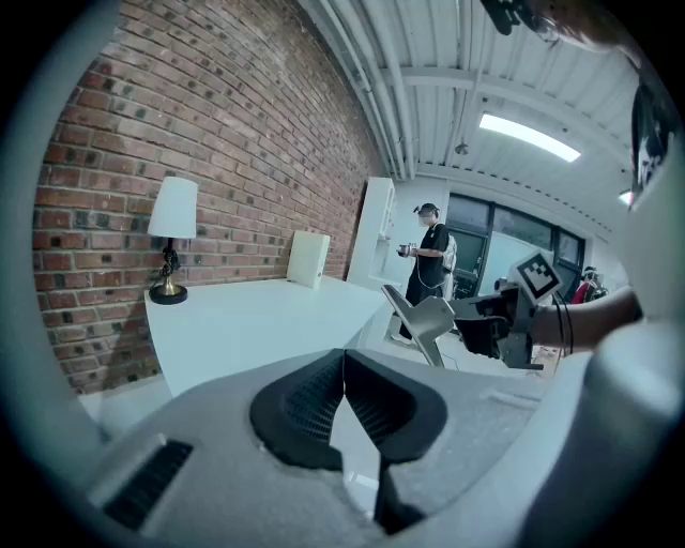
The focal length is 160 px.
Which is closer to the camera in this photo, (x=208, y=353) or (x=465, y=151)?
(x=208, y=353)

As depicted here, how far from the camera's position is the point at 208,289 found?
55.3cm

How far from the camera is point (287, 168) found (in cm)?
80.6

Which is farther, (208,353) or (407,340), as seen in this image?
(407,340)

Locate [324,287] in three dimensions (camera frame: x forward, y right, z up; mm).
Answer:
(1044, -114, -105)

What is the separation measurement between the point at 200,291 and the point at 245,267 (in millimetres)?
270

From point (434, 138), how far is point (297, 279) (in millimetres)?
2840

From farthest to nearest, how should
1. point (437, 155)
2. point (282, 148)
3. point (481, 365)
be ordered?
point (437, 155) > point (481, 365) > point (282, 148)

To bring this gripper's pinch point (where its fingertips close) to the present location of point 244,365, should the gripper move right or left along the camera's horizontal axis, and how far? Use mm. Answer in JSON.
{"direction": "left", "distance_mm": 211}

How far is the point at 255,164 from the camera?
630 mm

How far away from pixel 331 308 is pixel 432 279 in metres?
1.54

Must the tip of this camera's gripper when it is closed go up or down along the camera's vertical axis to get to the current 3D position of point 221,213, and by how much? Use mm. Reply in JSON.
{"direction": "up", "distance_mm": 299}

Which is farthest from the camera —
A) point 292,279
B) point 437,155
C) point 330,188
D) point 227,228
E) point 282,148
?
point 437,155

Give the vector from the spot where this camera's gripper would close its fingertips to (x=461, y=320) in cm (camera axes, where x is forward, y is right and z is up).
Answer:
(8.6, 16.3, -1.7)

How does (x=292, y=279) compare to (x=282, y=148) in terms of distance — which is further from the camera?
(x=292, y=279)

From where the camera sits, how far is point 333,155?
1141 mm

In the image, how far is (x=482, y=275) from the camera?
8.168ft

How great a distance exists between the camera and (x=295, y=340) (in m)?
0.42

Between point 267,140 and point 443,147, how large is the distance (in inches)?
109.08

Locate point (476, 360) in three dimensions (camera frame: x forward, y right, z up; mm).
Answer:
(1703, 1879, -1245)

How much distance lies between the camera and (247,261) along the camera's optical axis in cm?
76.2

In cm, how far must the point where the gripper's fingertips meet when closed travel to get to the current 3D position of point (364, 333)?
108.0

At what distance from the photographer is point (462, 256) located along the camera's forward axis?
2.68 meters

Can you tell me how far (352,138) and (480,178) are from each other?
2543 millimetres

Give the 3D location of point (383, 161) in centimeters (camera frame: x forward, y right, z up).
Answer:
(230.3, 67.7, 180.5)

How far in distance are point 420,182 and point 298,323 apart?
3301 millimetres

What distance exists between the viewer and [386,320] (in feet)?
5.89
